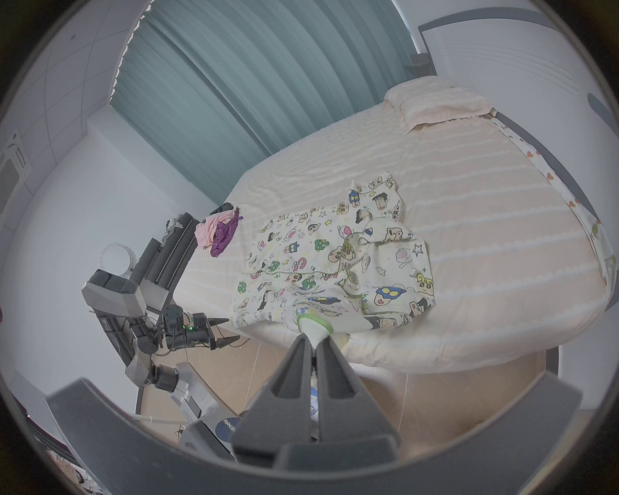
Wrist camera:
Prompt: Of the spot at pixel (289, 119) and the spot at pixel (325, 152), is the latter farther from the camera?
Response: nope

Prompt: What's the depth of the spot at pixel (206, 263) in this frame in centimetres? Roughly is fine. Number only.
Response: 90

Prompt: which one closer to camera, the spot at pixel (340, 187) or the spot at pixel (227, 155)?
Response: spot at pixel (340, 187)

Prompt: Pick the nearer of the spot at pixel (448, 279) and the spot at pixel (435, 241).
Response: spot at pixel (448, 279)

